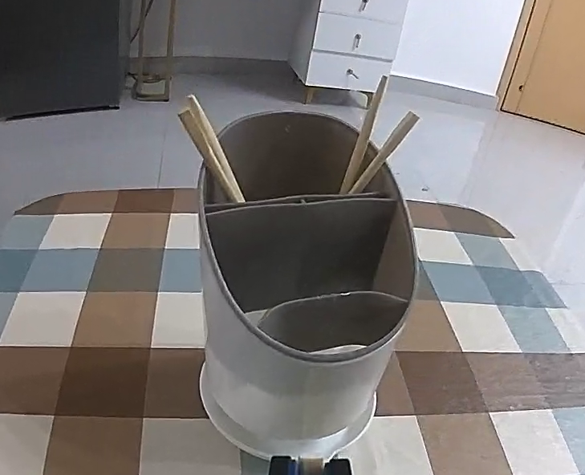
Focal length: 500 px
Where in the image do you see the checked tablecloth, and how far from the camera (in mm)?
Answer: (x=51, y=416), 285 millimeters
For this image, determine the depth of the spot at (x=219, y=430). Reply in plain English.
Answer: The spot at (x=219, y=430) sits about 283 millimeters away.
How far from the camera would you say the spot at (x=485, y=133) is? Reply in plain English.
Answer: I'd estimate 2152 millimeters.
